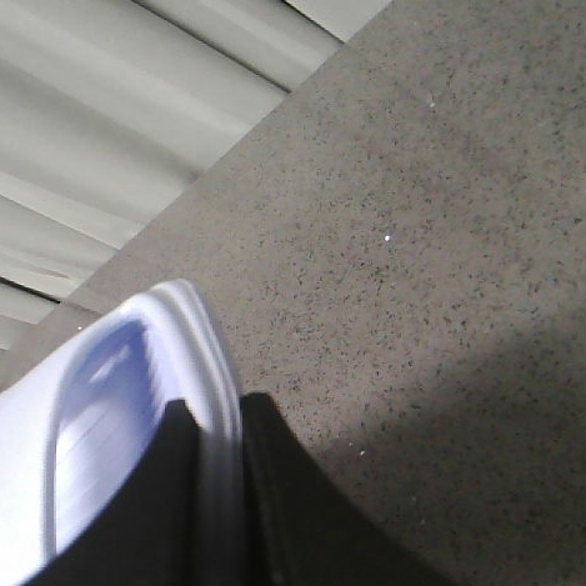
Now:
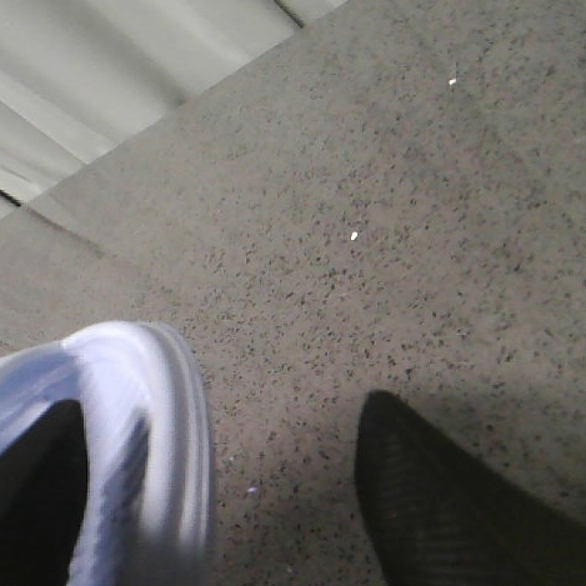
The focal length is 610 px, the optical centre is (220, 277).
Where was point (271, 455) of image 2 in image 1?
[371, 421]
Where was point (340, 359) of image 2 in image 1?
[405, 332]
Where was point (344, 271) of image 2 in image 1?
[387, 267]
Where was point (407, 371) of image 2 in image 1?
[463, 323]
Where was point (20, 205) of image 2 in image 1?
[60, 302]
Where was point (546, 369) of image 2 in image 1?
[565, 288]
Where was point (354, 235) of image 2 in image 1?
[387, 238]
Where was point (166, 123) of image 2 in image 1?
[188, 195]
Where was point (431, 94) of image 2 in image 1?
[417, 118]
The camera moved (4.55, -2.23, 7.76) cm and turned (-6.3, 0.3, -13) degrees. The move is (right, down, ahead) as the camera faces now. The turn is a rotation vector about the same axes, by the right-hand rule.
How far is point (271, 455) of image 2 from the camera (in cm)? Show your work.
In image 1: (371, 421)
Lens distortion: small
Without the rotation = (371, 421) rotated by (6.3, -0.3, 13) degrees = (336, 381)
Parallax in y = 381 - 455 = -74 px
Pixels from centre = 381 - 277 = 104 px
Depth = (focal length × move down - pixels from centre × move ahead) / parallax = (610 × (-2.23) - 104 × 7.76) / (-74) = (-1360.3 - 807.04) / (-74) = -2167.34 / (-74) = 29.3 cm
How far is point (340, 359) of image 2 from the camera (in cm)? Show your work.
In image 1: (405, 332)
Lens distortion: small
Without the rotation = (405, 332) rotated by (6.3, -0.3, 13) degrees = (391, 305)
Parallax in y = 305 - 359 = -54 px
Pixels from centre = 305 - 277 = 28 px
Depth = (focal length × move down - pixels from centre × move ahead) / parallax = (610 × (-2.23) - 28 × 7.76) / (-54) = (-1360.3 - 217.28) / (-54) = -1577.58 / (-54) = 29.2 cm
